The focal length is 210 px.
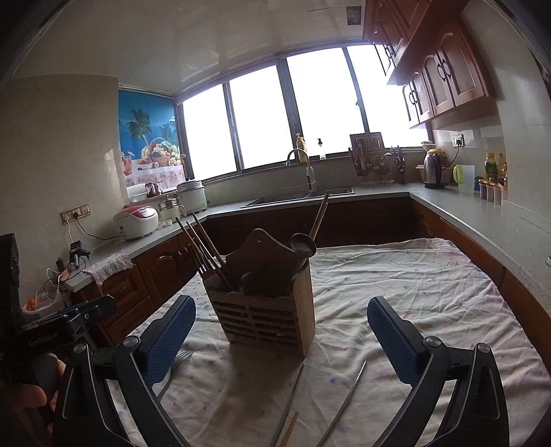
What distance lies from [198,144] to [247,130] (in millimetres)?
644

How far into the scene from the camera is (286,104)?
5.910 ft

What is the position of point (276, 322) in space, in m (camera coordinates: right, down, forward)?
(-0.004, 0.117, 0.271)

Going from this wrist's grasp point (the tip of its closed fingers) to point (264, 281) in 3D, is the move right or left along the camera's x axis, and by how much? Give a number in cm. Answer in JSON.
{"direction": "left", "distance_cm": 2.3}

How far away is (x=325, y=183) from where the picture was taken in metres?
1.740

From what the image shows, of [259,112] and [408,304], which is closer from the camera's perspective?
[408,304]

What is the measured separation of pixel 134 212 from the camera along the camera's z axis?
1164mm

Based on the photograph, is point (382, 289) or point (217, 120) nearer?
point (382, 289)

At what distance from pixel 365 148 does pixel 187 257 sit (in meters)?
1.506

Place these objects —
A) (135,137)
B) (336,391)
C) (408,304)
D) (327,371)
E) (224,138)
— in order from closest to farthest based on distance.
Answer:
(336,391)
(327,371)
(408,304)
(135,137)
(224,138)

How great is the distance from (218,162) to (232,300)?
222.6 cm

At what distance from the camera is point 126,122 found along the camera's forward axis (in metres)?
1.392

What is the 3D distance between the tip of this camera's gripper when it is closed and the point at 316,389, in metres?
0.193

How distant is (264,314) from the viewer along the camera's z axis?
0.273 meters

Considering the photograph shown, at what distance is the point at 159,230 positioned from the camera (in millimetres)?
1333

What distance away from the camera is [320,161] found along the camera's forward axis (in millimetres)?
1709

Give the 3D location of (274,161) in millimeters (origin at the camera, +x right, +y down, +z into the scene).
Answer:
(-54, -751, 2048)

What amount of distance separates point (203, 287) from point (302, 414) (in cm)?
44.5

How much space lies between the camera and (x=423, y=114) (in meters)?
1.061

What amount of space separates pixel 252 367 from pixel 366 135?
1675mm

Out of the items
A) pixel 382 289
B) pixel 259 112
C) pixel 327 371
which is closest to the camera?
pixel 327 371

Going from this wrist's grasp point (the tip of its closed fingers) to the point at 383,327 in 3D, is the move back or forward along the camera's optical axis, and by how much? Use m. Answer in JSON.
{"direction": "back", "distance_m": 0.042}

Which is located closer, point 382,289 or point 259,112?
point 382,289

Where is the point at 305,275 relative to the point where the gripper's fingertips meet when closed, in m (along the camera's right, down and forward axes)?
(0.033, 0.017, 0.150)

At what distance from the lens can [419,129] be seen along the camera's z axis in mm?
1476

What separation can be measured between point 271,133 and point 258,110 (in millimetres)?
302

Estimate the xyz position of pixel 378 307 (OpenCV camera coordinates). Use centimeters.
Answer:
(5.0, 3.7, 9.6)
